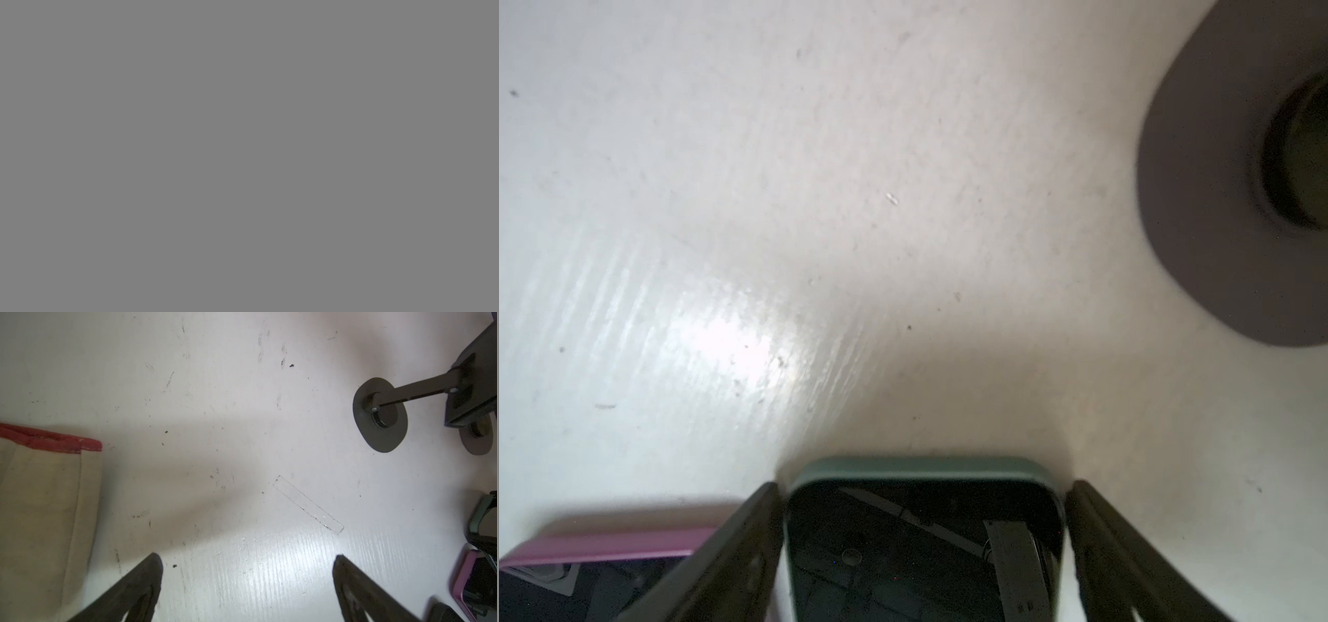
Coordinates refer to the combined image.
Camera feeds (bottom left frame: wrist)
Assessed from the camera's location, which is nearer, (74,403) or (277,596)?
(74,403)

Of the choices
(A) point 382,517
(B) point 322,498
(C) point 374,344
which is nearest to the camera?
(B) point 322,498

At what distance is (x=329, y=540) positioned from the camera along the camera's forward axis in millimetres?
177

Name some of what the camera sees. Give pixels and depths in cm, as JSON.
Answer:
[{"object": "stand", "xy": [380, 415], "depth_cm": 20.3}]

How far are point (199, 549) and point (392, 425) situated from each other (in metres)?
0.249

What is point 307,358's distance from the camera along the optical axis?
18.9 centimetres

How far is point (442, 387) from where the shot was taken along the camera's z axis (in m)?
0.153

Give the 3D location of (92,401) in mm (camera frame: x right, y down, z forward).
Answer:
(-117, -45, 130)

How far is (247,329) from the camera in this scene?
17.2 centimetres

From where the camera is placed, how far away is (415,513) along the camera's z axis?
215mm

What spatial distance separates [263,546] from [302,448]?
3.80 inches

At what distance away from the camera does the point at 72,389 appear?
0.127m

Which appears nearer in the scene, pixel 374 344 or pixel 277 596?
pixel 277 596

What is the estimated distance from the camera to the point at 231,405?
0.526 ft

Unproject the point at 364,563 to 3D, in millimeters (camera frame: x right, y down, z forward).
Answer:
(126, 99, 187)

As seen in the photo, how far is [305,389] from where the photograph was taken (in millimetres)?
185

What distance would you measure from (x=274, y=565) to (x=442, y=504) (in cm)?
24.9

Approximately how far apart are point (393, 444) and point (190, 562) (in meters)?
0.257
